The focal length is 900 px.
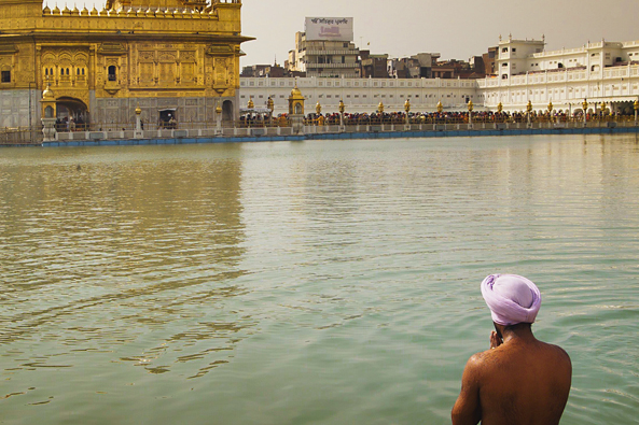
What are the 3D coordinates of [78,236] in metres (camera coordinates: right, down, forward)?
(-3.22, 0.32, 11.83)

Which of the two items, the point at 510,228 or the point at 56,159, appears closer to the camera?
the point at 510,228

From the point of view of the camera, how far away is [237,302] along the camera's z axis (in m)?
7.55

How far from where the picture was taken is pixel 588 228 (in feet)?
37.7

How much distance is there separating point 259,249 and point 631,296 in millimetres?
4351

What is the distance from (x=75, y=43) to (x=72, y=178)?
1463 inches

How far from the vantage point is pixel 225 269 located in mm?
9073

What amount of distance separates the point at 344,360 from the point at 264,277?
2975mm

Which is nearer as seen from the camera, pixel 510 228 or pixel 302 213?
pixel 510 228

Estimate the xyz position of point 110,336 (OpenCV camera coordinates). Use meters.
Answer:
(-1.53, 0.91, 6.50)

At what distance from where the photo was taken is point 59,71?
5775 cm

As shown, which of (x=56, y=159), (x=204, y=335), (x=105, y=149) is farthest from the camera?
(x=105, y=149)

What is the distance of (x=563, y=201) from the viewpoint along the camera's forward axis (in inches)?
581

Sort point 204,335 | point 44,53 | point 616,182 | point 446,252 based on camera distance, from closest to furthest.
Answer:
point 204,335 < point 446,252 < point 616,182 < point 44,53

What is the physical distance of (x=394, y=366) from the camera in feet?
18.5

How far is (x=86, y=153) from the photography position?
40773 mm

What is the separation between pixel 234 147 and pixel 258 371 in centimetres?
4070

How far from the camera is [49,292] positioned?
812 centimetres

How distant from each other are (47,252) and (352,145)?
37.9 meters

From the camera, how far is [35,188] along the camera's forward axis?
65.8 feet

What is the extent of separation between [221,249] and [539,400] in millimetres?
6792

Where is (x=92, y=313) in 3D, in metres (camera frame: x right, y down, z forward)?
(-1.86, 0.83, 7.23)

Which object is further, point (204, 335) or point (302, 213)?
point (302, 213)
